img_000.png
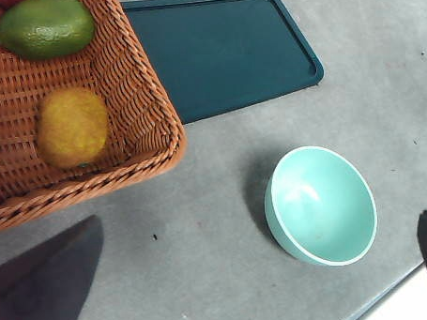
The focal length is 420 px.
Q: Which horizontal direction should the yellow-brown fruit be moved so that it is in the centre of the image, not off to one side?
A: Right
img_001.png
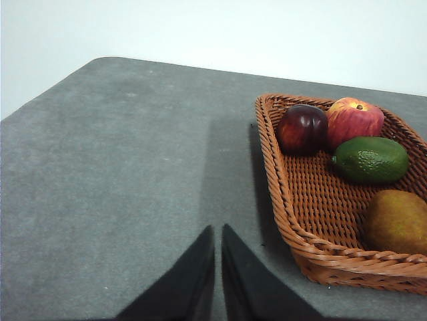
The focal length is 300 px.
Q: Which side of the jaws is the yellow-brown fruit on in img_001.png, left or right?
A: Right
